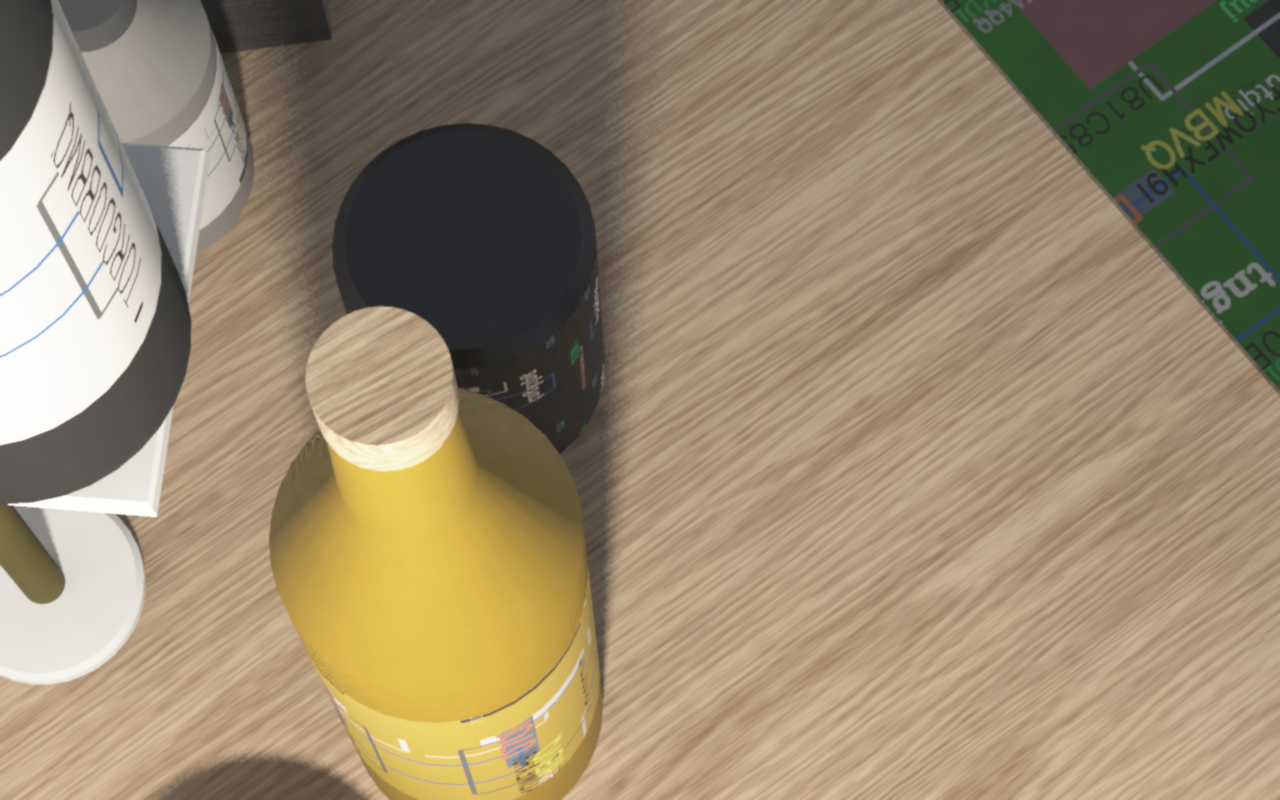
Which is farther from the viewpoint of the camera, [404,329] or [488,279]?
[488,279]

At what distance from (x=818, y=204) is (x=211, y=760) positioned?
0.26m

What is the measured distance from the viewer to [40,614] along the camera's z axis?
872mm

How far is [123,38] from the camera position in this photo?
81.5 centimetres

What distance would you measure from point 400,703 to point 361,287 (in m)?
0.14

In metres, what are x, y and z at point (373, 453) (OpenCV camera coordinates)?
(-0.054, 0.011, 0.584)

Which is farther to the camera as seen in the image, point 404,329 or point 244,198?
point 244,198

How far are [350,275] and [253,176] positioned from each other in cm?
14.2

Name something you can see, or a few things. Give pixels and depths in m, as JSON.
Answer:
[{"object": "can", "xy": [484, 265], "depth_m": 0.797}]

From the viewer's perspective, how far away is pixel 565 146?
3.047ft

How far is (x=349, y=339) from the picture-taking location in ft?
1.92

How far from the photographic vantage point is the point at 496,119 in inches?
36.70

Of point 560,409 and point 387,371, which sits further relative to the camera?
point 560,409

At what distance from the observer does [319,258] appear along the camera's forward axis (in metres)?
0.92

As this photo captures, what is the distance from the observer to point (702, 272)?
2.998ft

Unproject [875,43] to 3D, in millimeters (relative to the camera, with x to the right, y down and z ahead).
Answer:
(77, -117, 939)

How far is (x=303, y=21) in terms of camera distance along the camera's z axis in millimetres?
927

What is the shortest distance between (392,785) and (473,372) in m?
0.12
